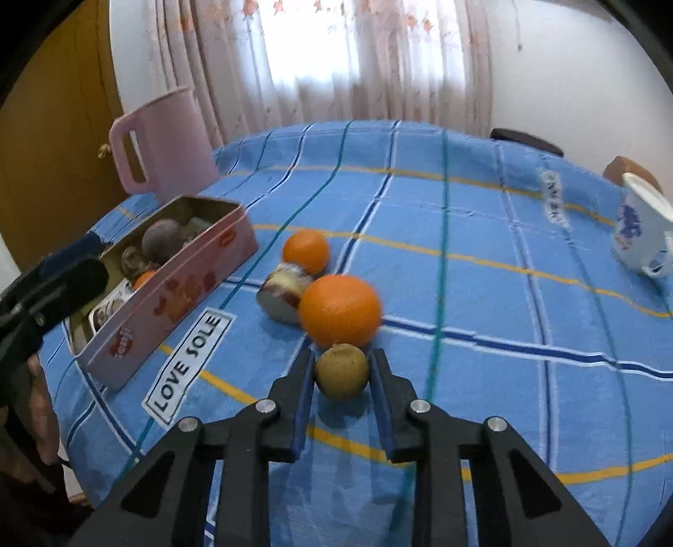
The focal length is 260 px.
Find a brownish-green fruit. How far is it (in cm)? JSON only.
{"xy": [342, 370], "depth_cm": 10.7}
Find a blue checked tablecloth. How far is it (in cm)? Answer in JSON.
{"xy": [505, 295], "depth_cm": 16.0}
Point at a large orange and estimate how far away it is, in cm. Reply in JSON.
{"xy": [340, 311], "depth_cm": 12.8}
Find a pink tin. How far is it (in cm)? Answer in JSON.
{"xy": [168, 303], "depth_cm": 17.0}
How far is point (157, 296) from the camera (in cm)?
15.9
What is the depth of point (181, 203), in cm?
27.4
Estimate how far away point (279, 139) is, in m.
0.395
